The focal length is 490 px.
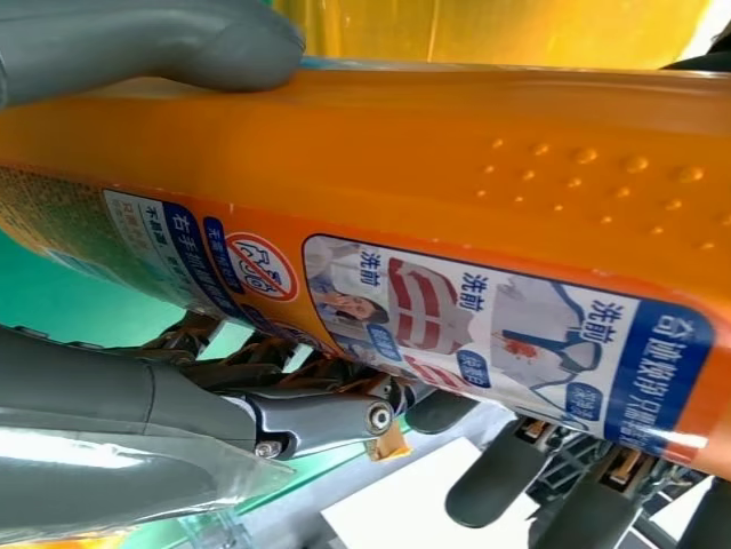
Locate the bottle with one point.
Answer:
(537,195)

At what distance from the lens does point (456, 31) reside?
30.3cm

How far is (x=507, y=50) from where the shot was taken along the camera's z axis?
33.4cm

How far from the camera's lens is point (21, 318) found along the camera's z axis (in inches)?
9.93

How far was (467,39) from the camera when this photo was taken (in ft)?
1.022
